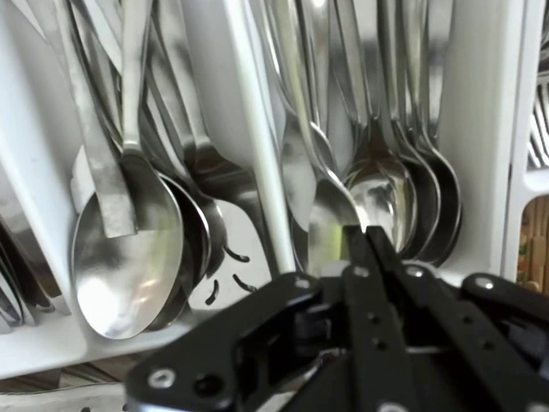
The vector from the metal spoons at 381,195 to the cutlery tray at 24,354 has a length of 23.3 centimeters.
The metal spoons at 381,195 has a depth from the camera of 23.5 centimeters.
The range from the camera to pixel 151,262 is 22.9 centimeters.
For the cutlery tray at 24,354 versus pixel 141,125, the deeper object is the cutlery tray at 24,354.
A straight line from pixel 50,114 to pixel 141,125 would be 5.1 centimeters long.
